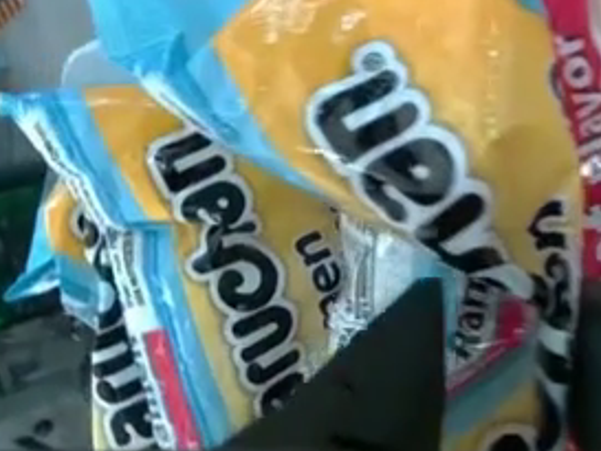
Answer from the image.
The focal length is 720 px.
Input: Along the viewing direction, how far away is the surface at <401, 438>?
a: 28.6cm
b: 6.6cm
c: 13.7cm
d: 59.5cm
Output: b
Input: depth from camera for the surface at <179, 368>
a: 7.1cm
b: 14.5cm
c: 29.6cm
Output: b
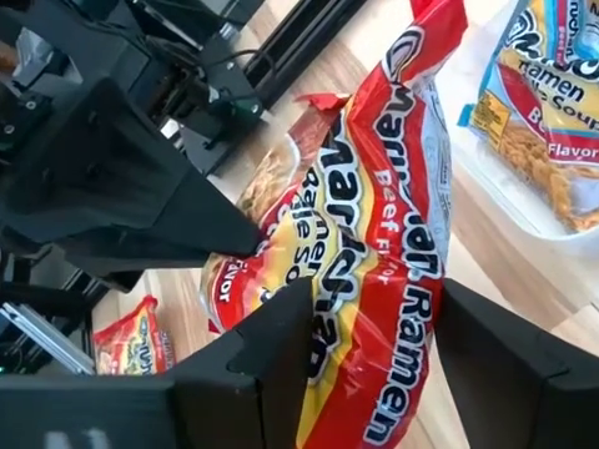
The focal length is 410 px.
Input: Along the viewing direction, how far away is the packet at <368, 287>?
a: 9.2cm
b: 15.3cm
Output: a
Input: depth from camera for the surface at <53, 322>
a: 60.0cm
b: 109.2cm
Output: a
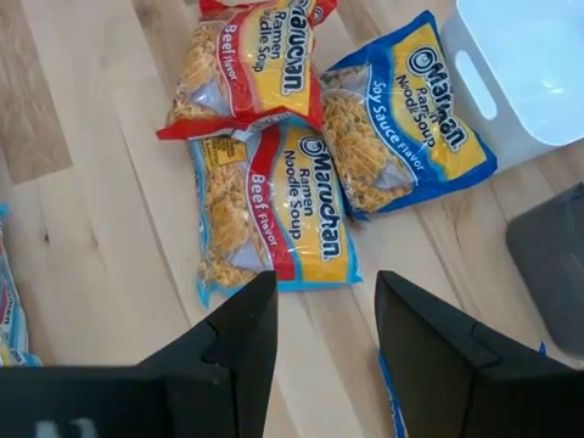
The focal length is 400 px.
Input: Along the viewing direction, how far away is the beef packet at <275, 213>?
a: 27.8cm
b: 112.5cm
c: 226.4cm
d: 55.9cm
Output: a
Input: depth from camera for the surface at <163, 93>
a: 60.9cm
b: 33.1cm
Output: b
